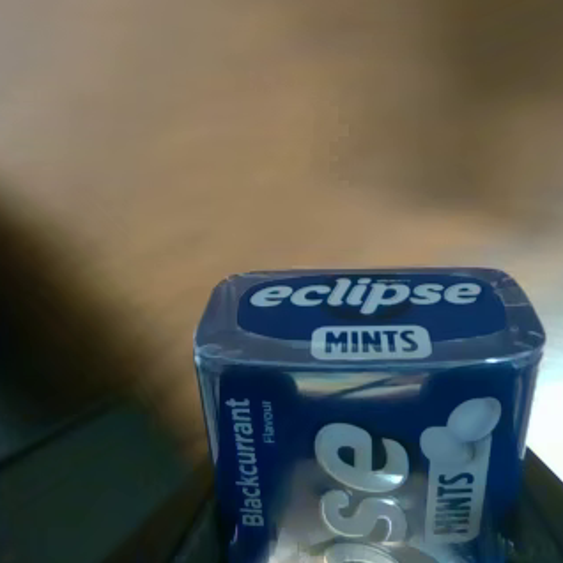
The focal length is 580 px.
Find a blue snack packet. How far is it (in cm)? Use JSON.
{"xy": [369, 365], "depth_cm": 6.5}
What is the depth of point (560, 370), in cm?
17.4
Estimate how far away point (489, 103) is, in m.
0.163
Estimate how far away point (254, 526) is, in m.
0.074
